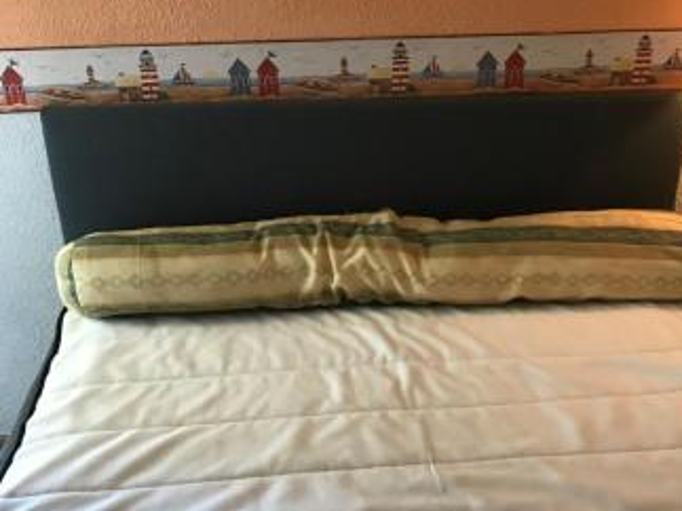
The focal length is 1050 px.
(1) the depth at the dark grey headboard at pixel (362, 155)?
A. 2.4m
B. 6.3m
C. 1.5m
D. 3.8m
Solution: A
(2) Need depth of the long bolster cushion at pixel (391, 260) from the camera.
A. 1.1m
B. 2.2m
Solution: B
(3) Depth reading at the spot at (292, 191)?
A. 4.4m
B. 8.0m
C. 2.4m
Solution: C
